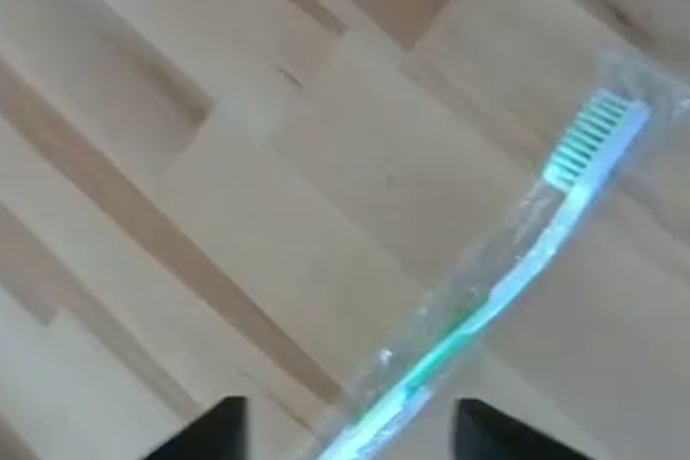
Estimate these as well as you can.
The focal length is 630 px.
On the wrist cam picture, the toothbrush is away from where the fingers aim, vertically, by 5 cm up.
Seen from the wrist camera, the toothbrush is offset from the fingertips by 7 cm to the right.
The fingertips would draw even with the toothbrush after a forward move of 8 cm.
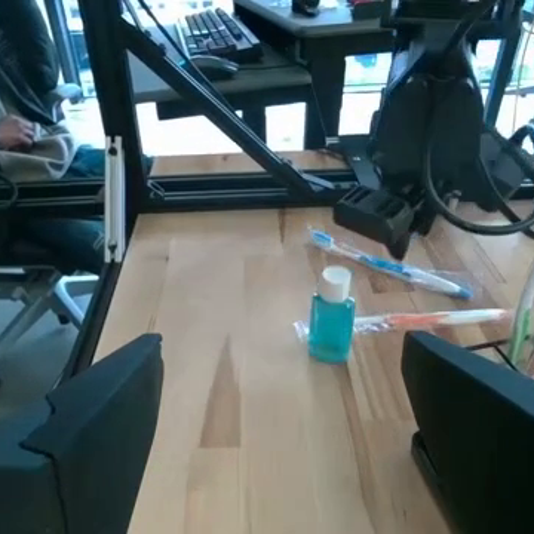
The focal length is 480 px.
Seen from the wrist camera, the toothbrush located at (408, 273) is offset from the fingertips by 16 cm to the right.
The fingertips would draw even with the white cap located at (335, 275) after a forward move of 25 cm.
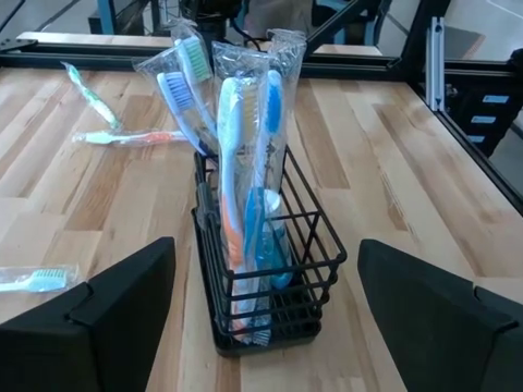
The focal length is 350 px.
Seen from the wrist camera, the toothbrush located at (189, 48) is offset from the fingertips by 4 cm to the left.
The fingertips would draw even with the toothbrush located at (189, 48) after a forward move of 14 cm.
